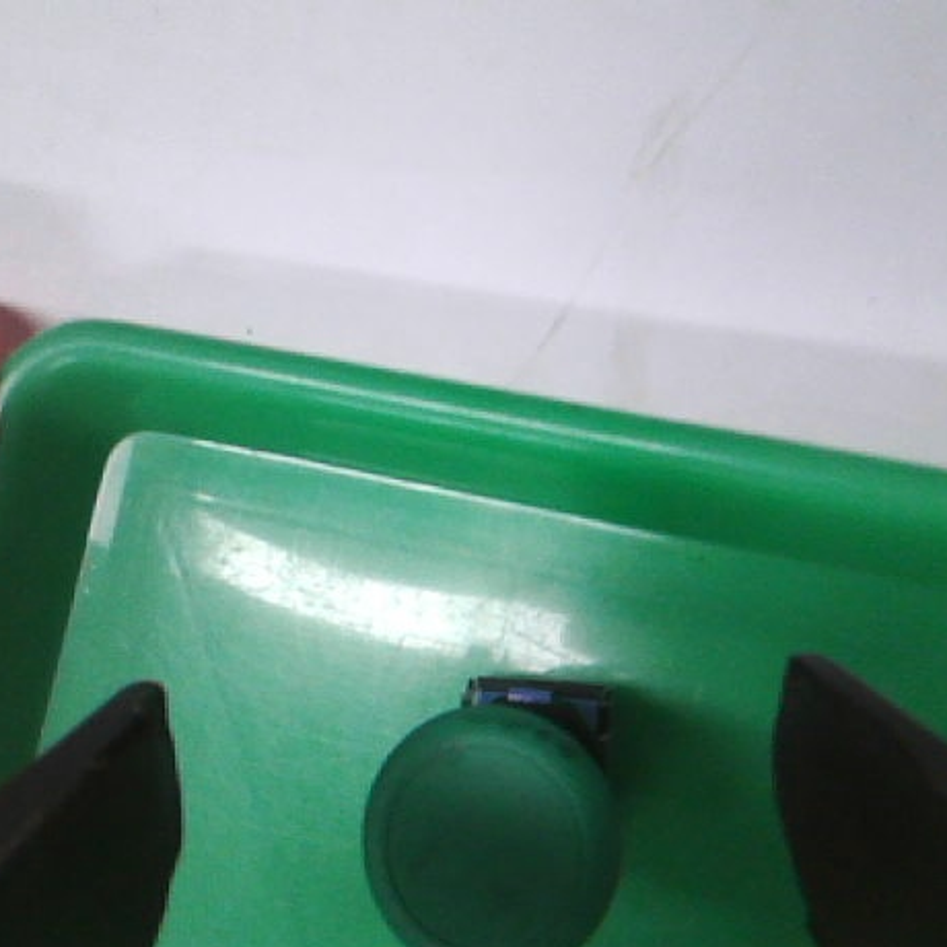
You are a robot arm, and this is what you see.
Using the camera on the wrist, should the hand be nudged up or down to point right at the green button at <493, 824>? down
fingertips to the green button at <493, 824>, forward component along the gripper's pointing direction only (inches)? 0.8
